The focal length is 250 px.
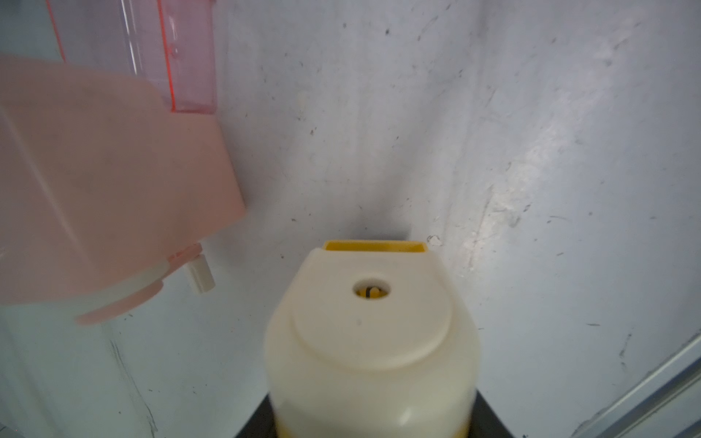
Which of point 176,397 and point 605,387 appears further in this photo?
point 176,397

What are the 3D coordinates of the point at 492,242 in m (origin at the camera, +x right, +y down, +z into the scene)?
(0.064, 0.011, 0.122)

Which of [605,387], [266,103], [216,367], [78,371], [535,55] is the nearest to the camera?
[535,55]

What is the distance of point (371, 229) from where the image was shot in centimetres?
12.8

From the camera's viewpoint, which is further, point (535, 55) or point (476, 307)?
point (476, 307)

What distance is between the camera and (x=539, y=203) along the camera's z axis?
113mm

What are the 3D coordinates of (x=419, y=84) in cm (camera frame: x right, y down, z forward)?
(2.4, -5.4, 10.6)

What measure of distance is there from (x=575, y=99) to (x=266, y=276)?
0.170 m

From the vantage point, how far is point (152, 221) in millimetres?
82

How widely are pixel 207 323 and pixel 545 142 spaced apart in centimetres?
21.6

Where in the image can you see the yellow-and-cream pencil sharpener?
(372, 333)

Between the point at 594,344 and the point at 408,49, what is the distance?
0.551ft

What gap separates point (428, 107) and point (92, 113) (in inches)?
4.45

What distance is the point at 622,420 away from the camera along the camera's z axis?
143 mm

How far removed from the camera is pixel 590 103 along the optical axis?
99 millimetres

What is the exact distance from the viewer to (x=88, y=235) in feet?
0.219

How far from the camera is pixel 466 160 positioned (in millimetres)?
112

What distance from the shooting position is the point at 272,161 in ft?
0.411
